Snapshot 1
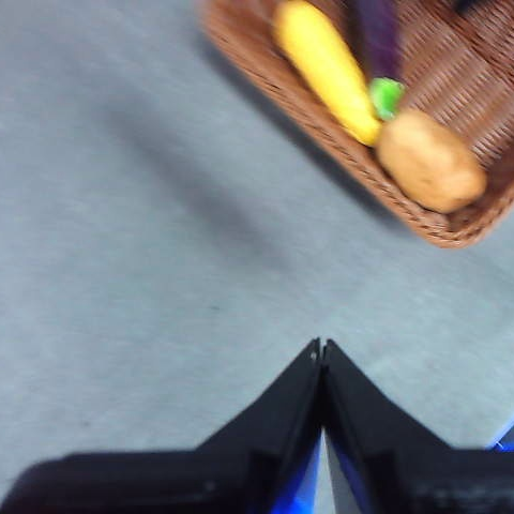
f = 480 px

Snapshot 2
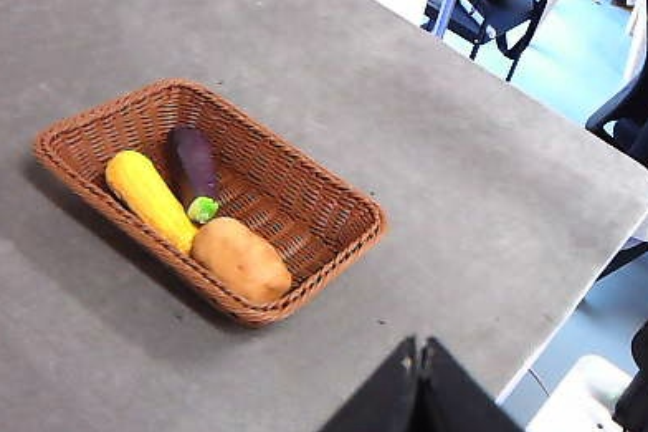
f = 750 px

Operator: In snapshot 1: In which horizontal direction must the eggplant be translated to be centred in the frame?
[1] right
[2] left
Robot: [2]
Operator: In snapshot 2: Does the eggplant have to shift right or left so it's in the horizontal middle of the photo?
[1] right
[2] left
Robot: [1]
